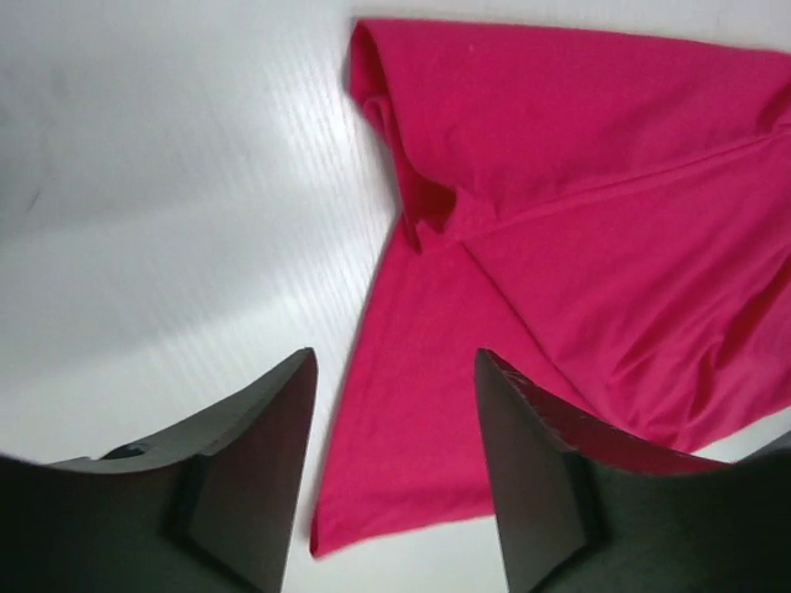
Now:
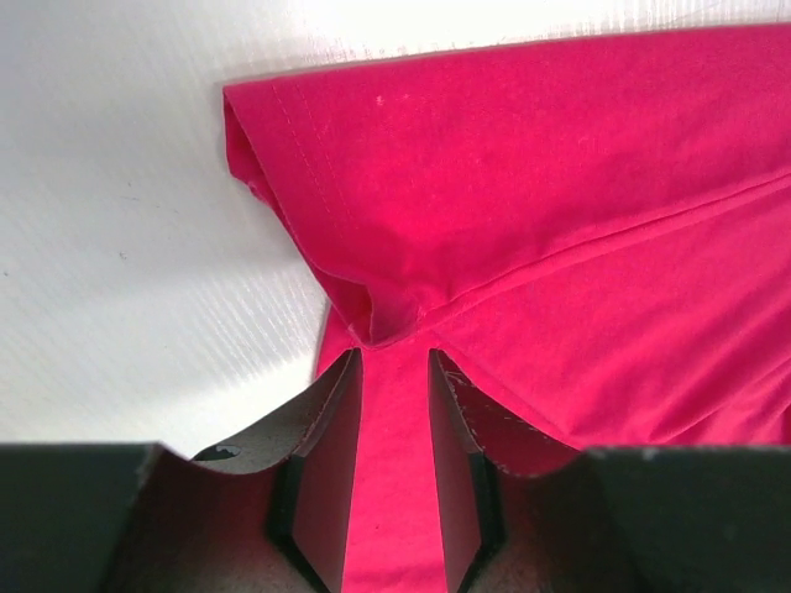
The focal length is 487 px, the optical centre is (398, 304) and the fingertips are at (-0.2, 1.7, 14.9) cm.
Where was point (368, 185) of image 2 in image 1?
[453, 115]
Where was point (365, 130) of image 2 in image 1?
[457, 70]
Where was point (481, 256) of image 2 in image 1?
[519, 187]
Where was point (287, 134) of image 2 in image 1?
[408, 61]
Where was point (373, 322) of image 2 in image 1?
[448, 221]
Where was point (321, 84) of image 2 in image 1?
[435, 27]
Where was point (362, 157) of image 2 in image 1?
[452, 91]
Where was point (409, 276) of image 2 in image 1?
[476, 191]
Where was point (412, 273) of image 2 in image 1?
[477, 189]
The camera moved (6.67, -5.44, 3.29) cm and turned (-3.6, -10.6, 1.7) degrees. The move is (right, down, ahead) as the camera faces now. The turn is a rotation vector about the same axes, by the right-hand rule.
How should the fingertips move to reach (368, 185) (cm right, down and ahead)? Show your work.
Match in image 1: (453, 115)
Lens distortion: small
With the camera's turn undone = (453, 115) rotated by (3.6, 10.6, -1.7) degrees = (544, 68)
Shift in x = 544 - 368 = 176 px
Pixels from centre = 544 - 398 = 146 px
Depth = (focal length × move right - pixels from centre × move ahead) / shift = (487 × 6.67 - 146 × 3.29) / 176 = (3248.29 - 480.34) / 176 = 2767.95 / 176 = 15.7 cm
Right of the camera = (x - centre x) × depth / focal length = (368 - 398) × 15.7 / 487 = -1.0 cm
Down from the camera = (y - centre y) × depth / focal length = (185 - 304) × 15.7 / 487 = -3.8 cm
From the fingertips = (right, down, depth) - fingertips = (-1.0, -3.8, 15.7) - (-0.2, 1.7, 14.9) = (-0.8, -5.5, 0.8) cm
Between the fingers? no
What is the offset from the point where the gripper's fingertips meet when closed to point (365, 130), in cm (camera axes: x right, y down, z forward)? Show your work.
Match in image 1: (457, 70)
Lens distortion: small
With the camera's turn undone = (457, 70) rotated by (3.6, 10.6, -1.7) degrees = (547, 17)
Shift in x = 547 - 365 = 182 px
Pixels from centre = 547 - 398 = 149 px
Depth = (focal length × move right - pixels from centre × move ahead) / shift = (487 × 6.67 - 149 × 3.29) / 182 = (3248.29 - 490.21) / 182 = 2758.08 / 182 = 15.2 cm
Right of the camera = (x - centre x) × depth / focal length = (365 - 398) × 15.2 / 487 = -1.0 cm
Down from the camera = (y - centre y) × depth / focal length = (130 - 304) × 15.2 / 487 = -5.4 cm
From the fingertips = (right, down, depth) - fingertips = (-1.0, -5.4, 15.2) - (-0.2, 1.7, 14.9) = (-0.8, -7.1, 0.3) cm
Between the fingers? no
